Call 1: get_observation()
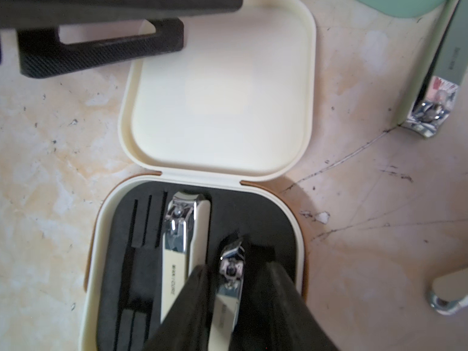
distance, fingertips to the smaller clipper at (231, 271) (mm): 5
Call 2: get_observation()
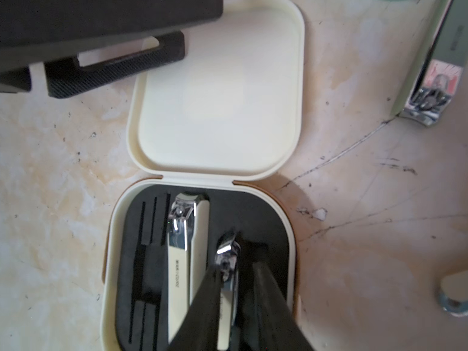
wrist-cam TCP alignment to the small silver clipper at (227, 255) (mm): 3 to the left; 5 up
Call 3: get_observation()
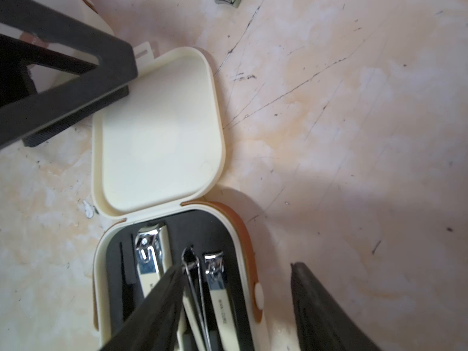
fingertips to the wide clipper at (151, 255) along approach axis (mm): 31
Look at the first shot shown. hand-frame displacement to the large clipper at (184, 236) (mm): 24 to the left; 15 up; 13 forward
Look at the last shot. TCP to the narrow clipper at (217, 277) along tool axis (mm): 18
